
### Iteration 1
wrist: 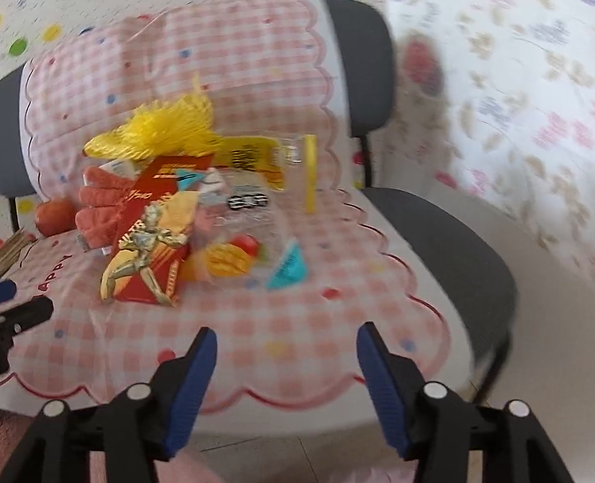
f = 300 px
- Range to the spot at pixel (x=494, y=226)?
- 20.7 inches
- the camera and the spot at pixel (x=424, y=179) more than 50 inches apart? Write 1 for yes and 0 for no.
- 0
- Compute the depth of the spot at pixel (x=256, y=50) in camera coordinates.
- 16.3 inches

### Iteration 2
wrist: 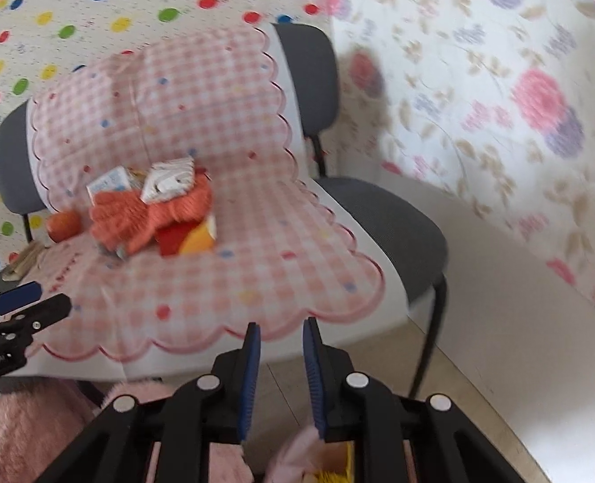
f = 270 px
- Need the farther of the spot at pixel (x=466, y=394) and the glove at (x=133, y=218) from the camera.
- the spot at pixel (x=466, y=394)

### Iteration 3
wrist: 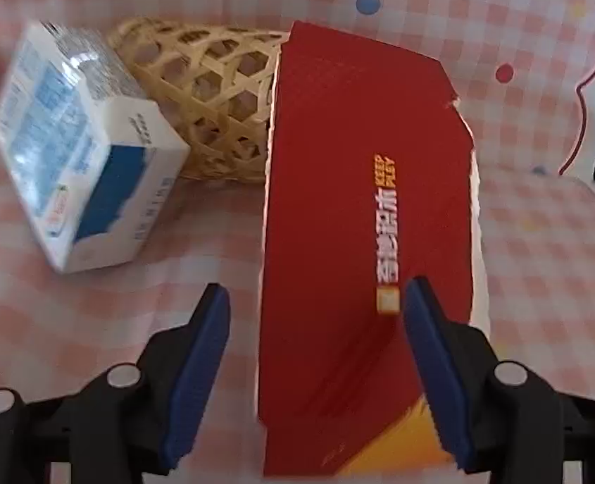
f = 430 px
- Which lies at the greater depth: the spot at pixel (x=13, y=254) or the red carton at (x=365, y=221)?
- the spot at pixel (x=13, y=254)
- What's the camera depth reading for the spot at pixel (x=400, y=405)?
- 4.9 inches
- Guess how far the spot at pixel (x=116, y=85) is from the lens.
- 5.8 inches
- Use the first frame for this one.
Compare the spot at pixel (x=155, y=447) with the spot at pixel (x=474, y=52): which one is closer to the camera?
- the spot at pixel (x=155, y=447)
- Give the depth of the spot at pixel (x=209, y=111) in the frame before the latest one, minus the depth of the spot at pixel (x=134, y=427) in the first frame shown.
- 16.1 inches
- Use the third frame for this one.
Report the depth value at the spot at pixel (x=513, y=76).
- 10.6 inches
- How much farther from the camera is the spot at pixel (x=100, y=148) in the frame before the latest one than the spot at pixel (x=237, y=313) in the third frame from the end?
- 6.3 inches
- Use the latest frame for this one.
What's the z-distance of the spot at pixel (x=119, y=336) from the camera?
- 6.1 inches
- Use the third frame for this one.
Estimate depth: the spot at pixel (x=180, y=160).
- 6.4 inches
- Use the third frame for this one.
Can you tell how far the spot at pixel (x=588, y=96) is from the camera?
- 10.6 inches
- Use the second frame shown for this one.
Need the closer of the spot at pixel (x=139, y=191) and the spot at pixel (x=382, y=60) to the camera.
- the spot at pixel (x=139, y=191)
